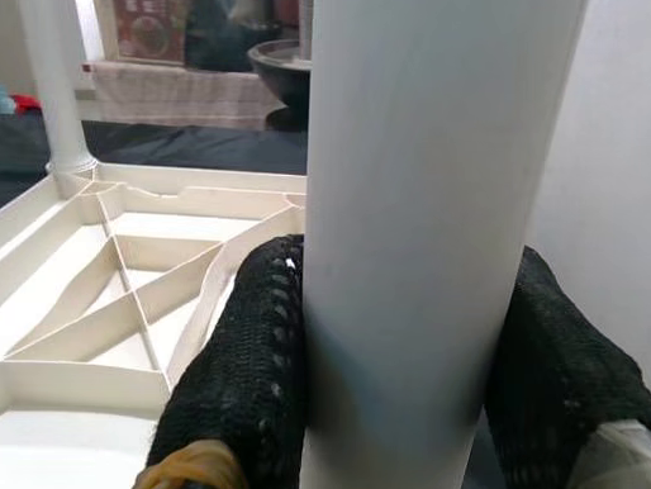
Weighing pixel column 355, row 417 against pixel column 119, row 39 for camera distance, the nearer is pixel column 355, row 417.
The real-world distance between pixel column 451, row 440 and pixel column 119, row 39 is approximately 118.1 cm.
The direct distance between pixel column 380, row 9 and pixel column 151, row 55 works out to 115.2 cm.
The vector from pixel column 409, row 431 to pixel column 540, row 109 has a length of 4.7 cm.
